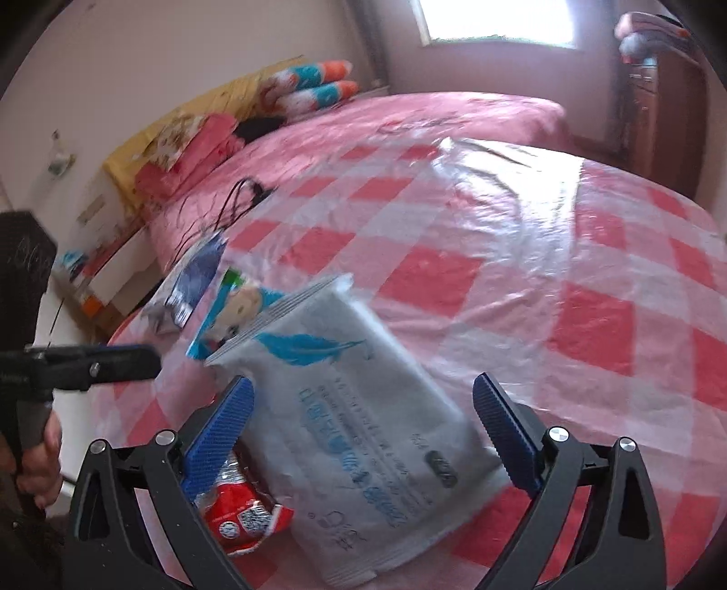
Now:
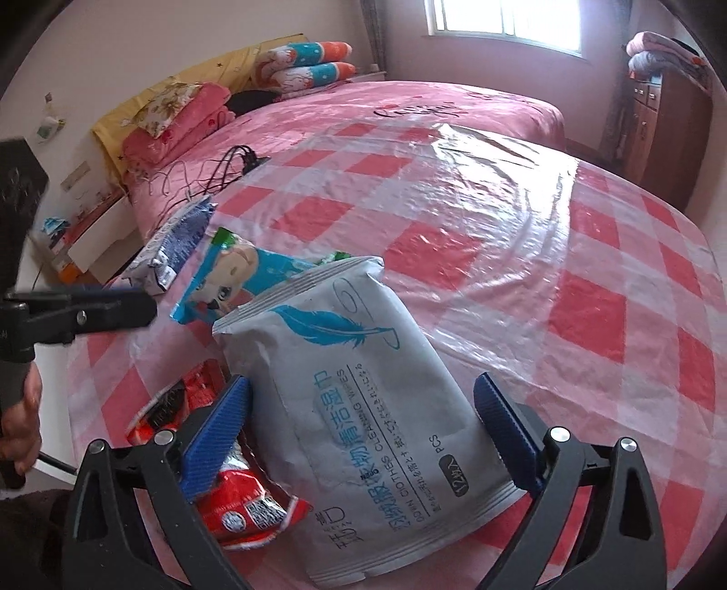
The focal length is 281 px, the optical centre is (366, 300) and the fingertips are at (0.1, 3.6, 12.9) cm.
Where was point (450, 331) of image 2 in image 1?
[450, 359]
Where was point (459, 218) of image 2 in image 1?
[459, 237]
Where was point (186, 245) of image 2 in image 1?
[200, 281]
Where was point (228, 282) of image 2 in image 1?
[236, 321]
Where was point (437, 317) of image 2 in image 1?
[436, 345]
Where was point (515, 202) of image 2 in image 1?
[517, 214]
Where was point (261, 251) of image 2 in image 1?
[264, 290]
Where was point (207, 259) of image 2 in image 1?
[218, 299]
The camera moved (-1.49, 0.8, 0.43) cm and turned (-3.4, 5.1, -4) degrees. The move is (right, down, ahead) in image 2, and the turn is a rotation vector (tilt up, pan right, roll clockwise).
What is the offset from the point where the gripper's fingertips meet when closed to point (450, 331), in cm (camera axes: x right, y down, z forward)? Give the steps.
Match in image 1: (450, 359)
Lens distortion: small
Corrected for the turn = (450, 359) rotated by (3.4, -5.1, 4) degrees = (419, 345)
Shift in x = 419 - 450 = -31 px
Pixels from centre = 419 - 366 = 53 px
Depth = (focal length × move right - pixels from centre × move ahead) / shift = (281 × (-1.49) - 53 × 0.43) / (-31) = (-418.69 - 22.79) / (-31) = -441.48 / (-31) = 14.2 cm
Right of the camera ≈ 4.5 cm
Down from the camera ≈ 1.6 cm
From the fingertips = (right, down, depth) - fingertips = (4.5, 1.6, 14.2) - (0.1, 3.6, 12.9) = (4.4, -2.0, 1.3) cm
If I closed now, would that point be between the fingertips? no
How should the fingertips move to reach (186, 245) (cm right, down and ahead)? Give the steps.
Match in image 1: (200, 281)
Lens distortion: too large to triangulate
Estimated depth ≈ 22.7 cm
Right of the camera ≈ -17.4 cm
Down from the camera ≈ -5.4 cm
From the fingertips = (right, down, depth) - fingertips = (-17.4, -5.4, 22.7) - (0.1, 3.6, 12.9) = (-17.5, -9.0, 9.8) cm
If I closed now, would that point be between the fingertips? no
